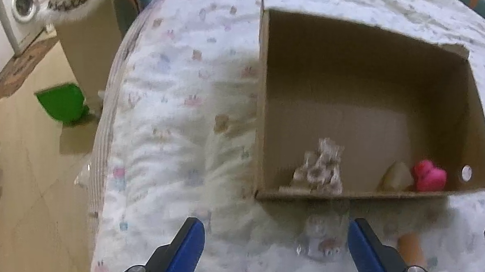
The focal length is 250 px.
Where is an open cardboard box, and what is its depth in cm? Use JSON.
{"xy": [366, 56], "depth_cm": 29.3}
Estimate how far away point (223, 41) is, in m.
0.44
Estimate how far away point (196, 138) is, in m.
0.31
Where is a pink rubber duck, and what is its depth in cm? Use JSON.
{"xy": [429, 177], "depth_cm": 27.8}
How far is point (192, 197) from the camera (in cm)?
25.5
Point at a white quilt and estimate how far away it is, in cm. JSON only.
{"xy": [181, 130], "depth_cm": 30.4}
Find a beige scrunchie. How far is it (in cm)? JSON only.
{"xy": [321, 168], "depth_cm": 24.5}
